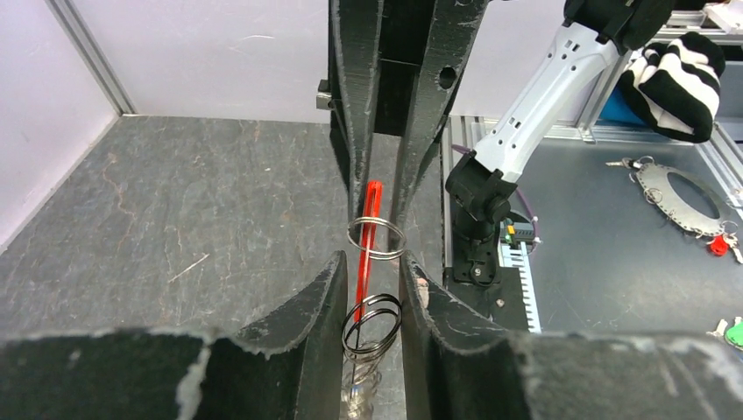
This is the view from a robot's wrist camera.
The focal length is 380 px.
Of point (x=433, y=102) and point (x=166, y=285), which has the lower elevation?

Point (x=166, y=285)

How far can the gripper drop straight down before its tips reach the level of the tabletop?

37.5 cm

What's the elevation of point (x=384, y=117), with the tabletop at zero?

36.9 cm

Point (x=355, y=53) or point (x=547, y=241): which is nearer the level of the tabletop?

Point (x=547, y=241)

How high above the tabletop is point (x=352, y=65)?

41.6 cm

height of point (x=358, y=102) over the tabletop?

40.4 cm

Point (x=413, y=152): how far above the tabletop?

38.7 cm

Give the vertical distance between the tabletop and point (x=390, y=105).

37.7 cm

